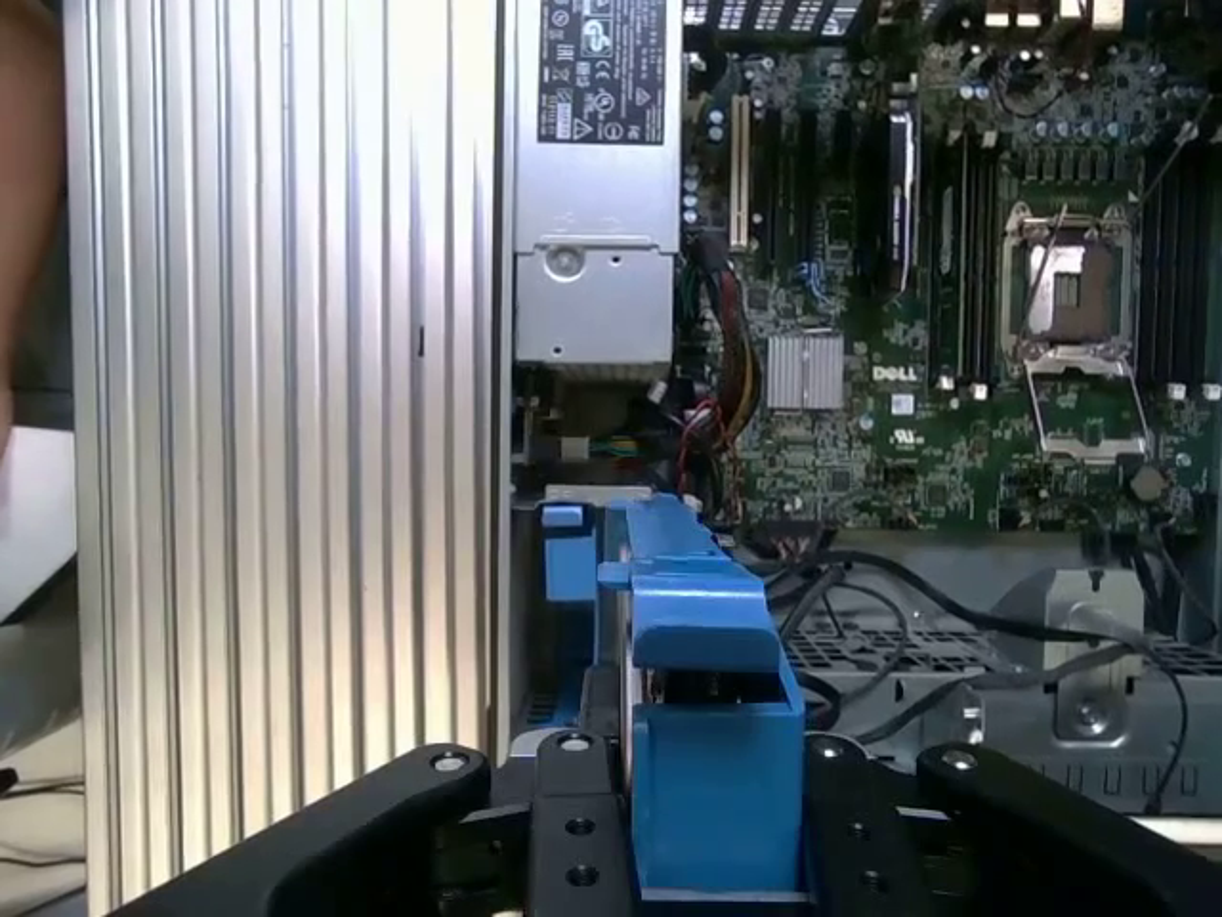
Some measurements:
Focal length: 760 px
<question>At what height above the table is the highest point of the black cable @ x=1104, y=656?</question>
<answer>Its top is 0.145 m up.</answer>
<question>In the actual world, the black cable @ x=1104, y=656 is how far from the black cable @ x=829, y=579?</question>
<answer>The distance is about 0.152 m.</answer>
